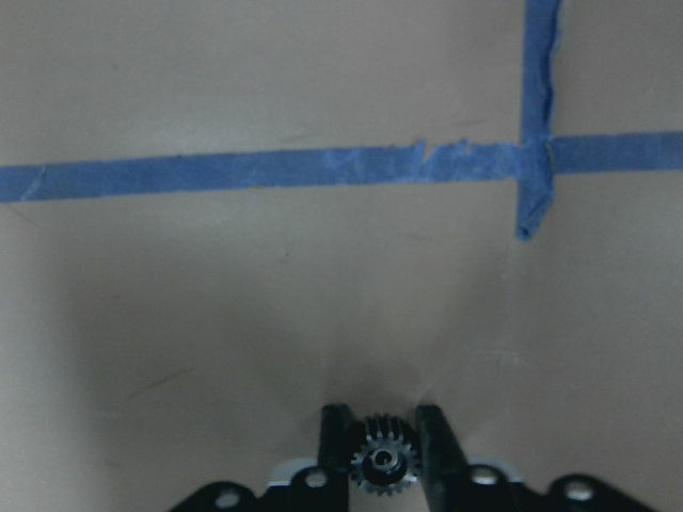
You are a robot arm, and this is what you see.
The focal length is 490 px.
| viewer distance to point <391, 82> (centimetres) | 12.9 |
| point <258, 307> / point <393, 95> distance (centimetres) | 7.0 |
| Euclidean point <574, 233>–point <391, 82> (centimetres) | 6.5 |
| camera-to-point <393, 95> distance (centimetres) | 12.9 |
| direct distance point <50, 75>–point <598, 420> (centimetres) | 18.5 |
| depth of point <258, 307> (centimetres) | 14.4 |
